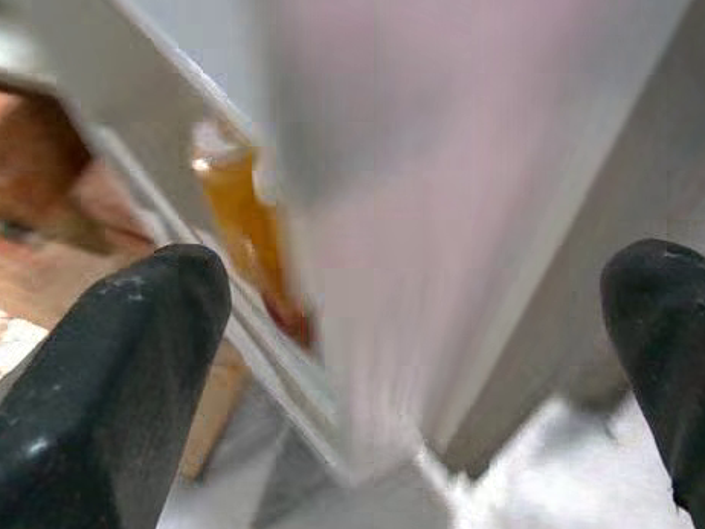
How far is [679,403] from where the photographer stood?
7.8cm

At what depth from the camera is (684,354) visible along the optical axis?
0.077m

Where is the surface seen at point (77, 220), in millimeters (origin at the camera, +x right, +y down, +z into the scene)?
(-385, -63, 883)

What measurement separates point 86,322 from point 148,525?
2.6cm

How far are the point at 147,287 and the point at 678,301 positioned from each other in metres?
0.067

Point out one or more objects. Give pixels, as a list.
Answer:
- orange bottle [244,221]

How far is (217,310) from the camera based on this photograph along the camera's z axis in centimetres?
9.9

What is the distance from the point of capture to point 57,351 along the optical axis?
0.066 meters

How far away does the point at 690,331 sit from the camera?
0.245ft

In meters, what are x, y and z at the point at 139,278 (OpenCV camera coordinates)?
(-0.027, 0.002, 0.080)

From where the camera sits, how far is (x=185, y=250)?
0.095 meters

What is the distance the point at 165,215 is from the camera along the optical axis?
20.94 inches

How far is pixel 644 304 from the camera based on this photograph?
87 millimetres
